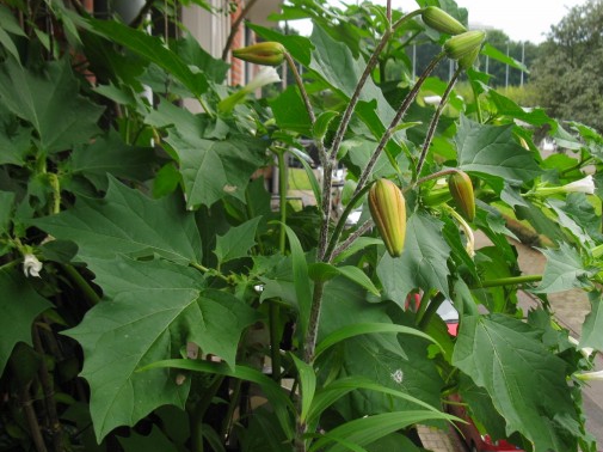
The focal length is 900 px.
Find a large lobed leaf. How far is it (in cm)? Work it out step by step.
Location: (149, 335)
Endpoints: (90, 409), (202, 280)
Span in pixels = sqrt((202 - 90)**2 + (409 - 280)**2) = 171 px
Physical span ~ 17.1 cm
Depth = focal length * physical span / span in pixels = 900 * 17.1 / 171 = 90.0 cm
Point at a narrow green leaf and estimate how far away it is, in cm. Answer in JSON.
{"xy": [368, 432], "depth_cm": 92.4}
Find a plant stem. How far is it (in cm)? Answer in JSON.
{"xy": [51, 414], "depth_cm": 114.7}
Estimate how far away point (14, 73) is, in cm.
113.4
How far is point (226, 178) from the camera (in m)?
1.065
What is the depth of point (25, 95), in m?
1.141
